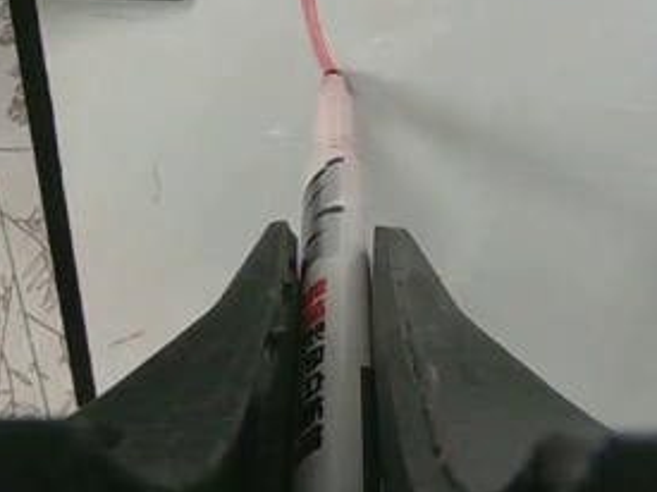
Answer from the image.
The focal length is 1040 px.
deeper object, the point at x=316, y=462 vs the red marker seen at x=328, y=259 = The red marker seen at x=328, y=259.
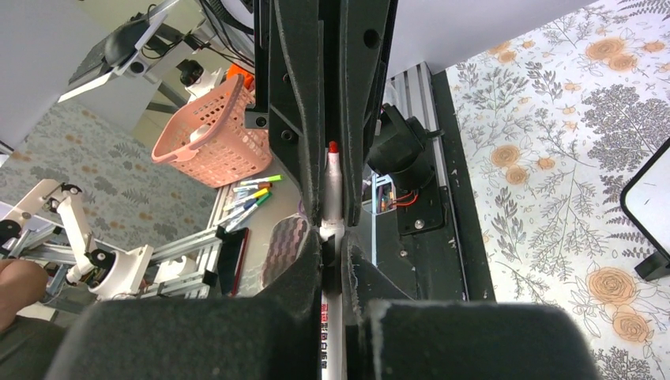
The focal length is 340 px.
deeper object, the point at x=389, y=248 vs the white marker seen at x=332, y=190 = The point at x=389, y=248.
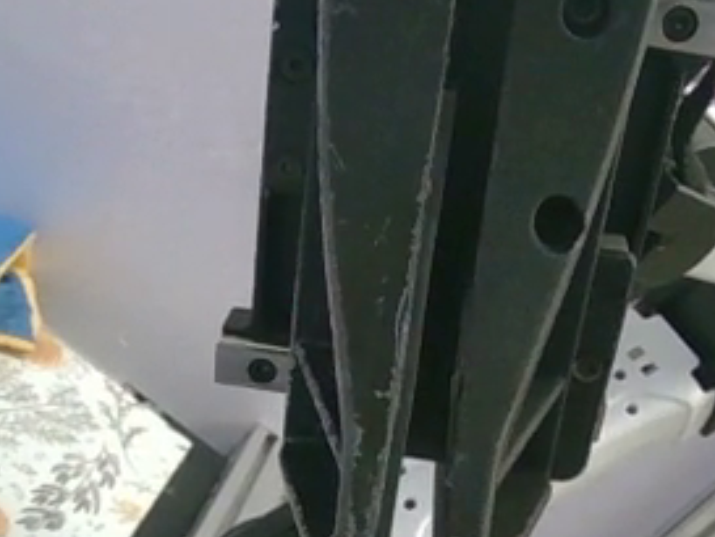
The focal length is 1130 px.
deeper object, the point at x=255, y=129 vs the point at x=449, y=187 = The point at x=255, y=129.
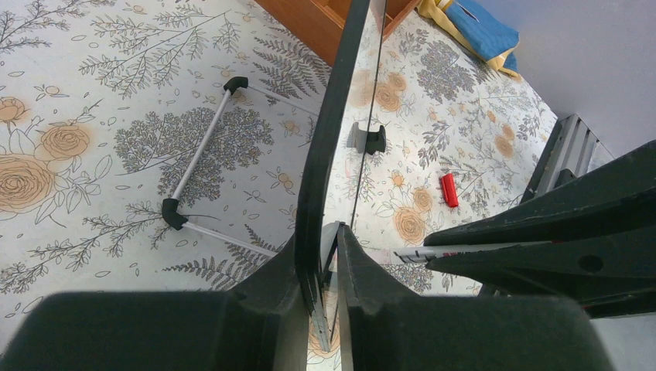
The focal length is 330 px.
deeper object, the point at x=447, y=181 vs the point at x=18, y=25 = The point at x=447, y=181.
